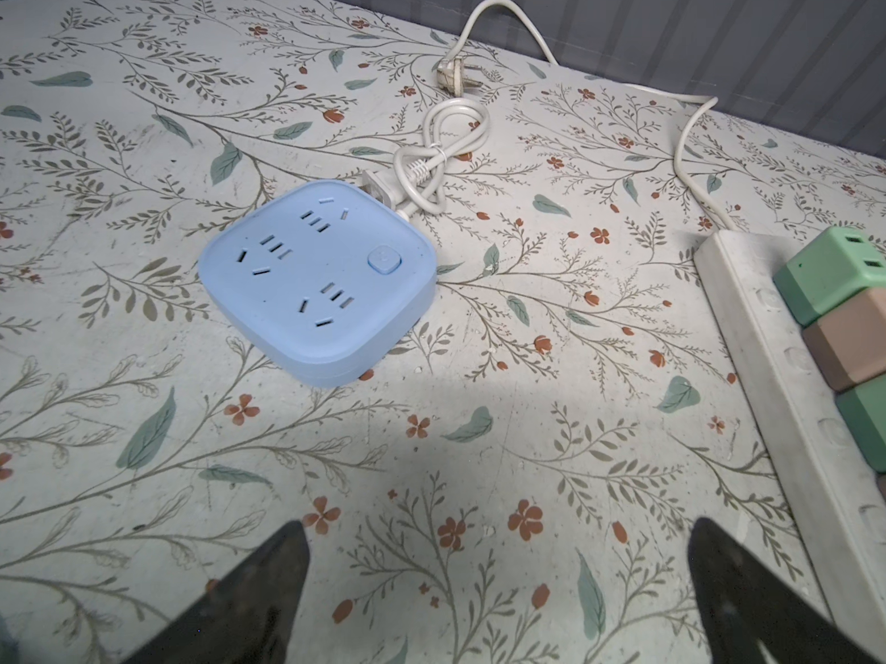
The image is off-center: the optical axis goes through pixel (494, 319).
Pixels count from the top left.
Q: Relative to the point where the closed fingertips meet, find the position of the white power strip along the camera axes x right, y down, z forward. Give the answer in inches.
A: (6.9, 2.4, 3.2)
